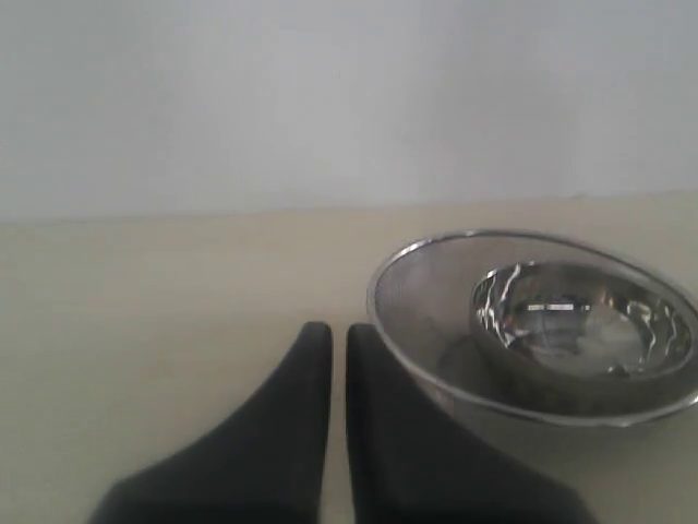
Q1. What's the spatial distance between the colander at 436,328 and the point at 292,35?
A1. approx. 373 millimetres

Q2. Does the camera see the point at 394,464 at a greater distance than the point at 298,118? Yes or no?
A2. no

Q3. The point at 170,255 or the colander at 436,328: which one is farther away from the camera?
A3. the point at 170,255

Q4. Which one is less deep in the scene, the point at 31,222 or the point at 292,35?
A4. the point at 292,35

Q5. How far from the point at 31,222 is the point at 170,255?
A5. approx. 244 millimetres

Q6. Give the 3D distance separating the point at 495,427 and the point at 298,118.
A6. approx. 465 millimetres

